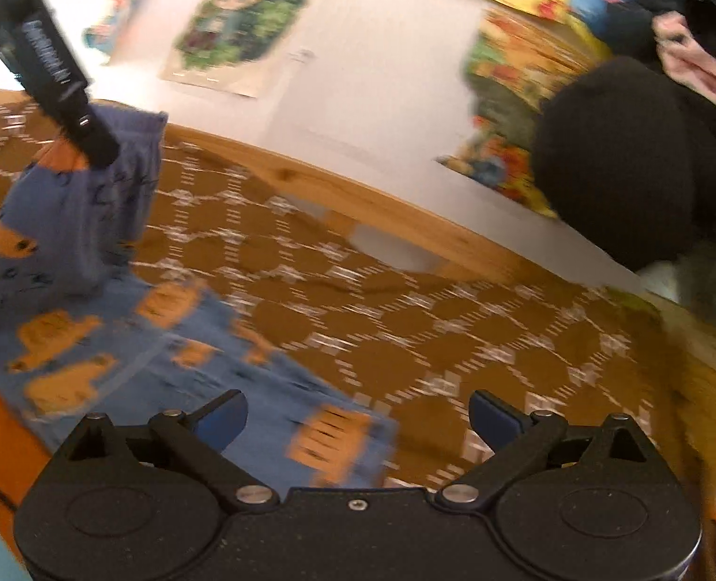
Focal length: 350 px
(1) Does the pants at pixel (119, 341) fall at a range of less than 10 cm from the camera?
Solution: no
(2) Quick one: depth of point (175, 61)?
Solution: 54.6 cm
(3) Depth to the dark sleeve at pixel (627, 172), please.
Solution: 25.9 cm
